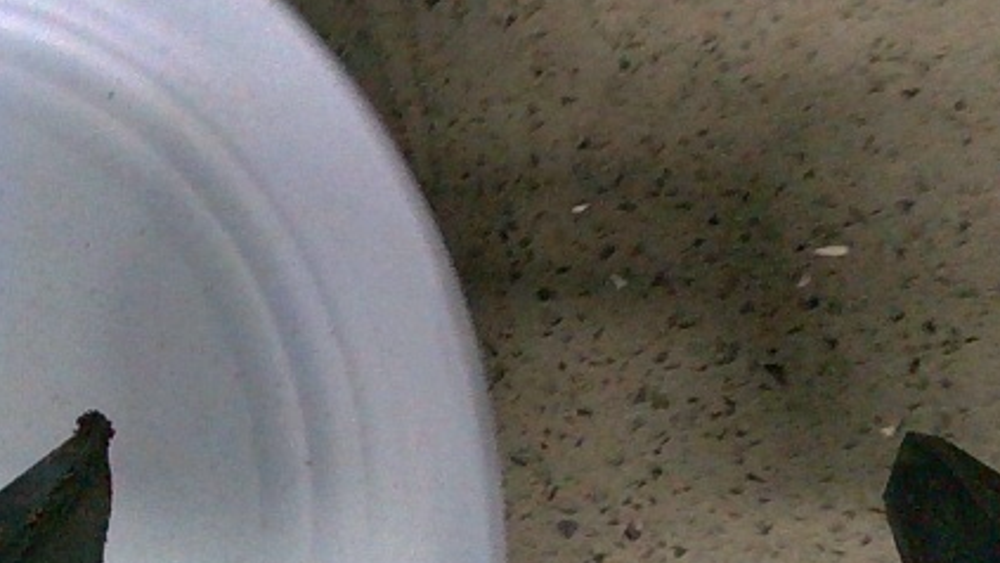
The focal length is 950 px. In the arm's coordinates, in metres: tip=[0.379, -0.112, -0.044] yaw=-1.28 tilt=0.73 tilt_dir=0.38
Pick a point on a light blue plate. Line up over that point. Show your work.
Light blue plate: at (13, 266)
Going straight down, the gripper lands at: (485, 458)
Gap right in the picture ~ -0.075 m
Gap up in the picture ~ 0.029 m
Picture right, in the arm's axes = (cos(yaw), sin(yaw)) = (cos(-1.28), sin(-1.28)) = (0.287, -0.958)
Picture up, in the arm's axes = (-sin(yaw), cos(yaw)) = (0.958, 0.287)
Move = gap right * picture right + gap up * picture up = -0.075 * (0.287, -0.958) + 0.029 * (0.958, 0.287) = (0.006, 0.080) m
New position = tip + move = (0.379, -0.112) + (0.006, 0.080) = (0.385, -0.032) m
Distance to move = sqrt(0.006**2 + 0.080**2) = 0.080 m
Already lined up (within 0.02 m)? 0.080 >= 0.02, so no
